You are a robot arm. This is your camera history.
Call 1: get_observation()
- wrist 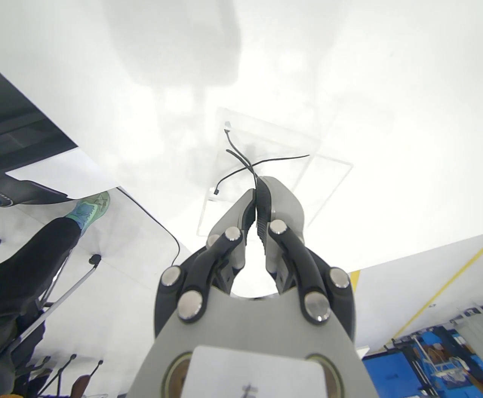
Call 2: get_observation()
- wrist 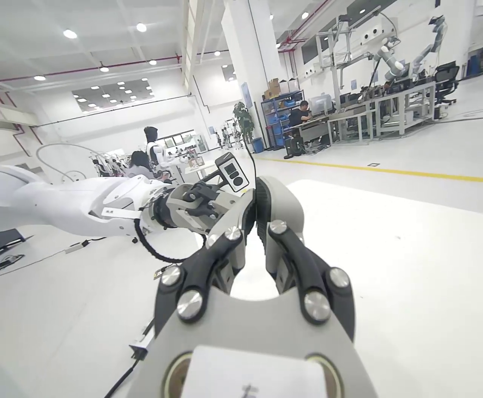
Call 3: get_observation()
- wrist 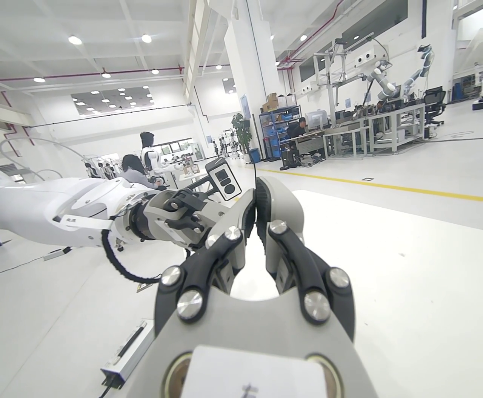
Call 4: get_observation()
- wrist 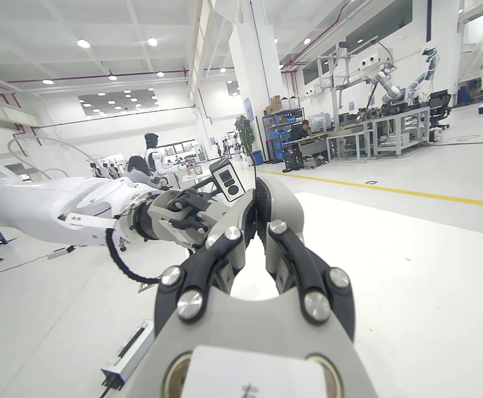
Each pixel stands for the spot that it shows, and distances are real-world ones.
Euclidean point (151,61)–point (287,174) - 5868 mm.
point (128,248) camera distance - 2213 mm.
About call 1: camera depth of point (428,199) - 215 mm.
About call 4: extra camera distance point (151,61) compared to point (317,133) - 1801 mm.
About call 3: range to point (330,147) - 3949 mm.
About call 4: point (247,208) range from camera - 106 mm.
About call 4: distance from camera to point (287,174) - 3828 mm.
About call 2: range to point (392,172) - 1974 mm.
